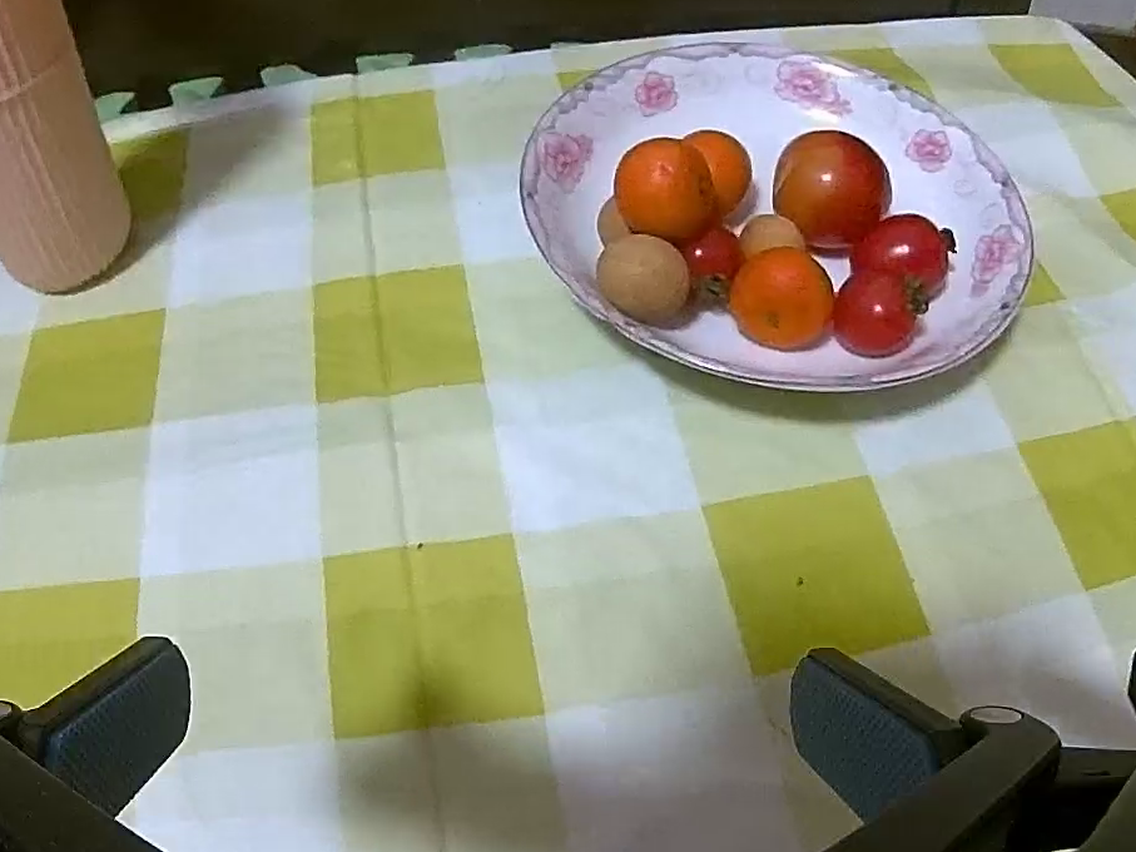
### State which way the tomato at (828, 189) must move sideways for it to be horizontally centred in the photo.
left

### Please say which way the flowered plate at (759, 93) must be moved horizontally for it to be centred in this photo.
left

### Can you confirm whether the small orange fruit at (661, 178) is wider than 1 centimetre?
Yes

